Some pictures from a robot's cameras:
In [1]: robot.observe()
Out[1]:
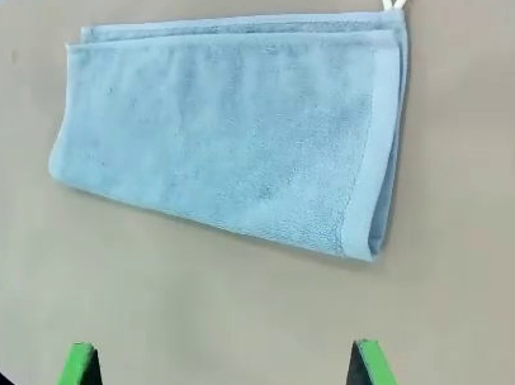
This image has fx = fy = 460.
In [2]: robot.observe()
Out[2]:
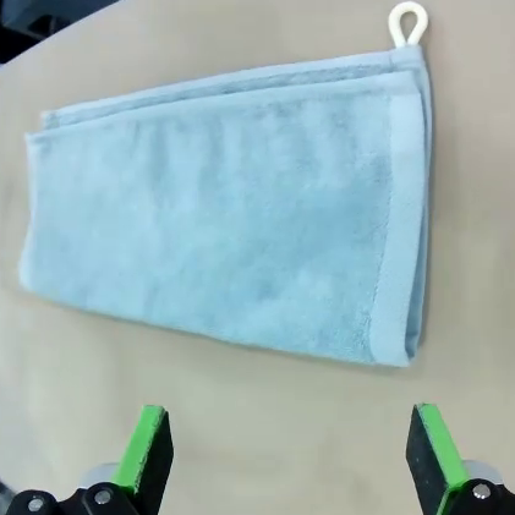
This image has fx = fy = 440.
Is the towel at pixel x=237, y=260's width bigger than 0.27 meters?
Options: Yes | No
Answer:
No
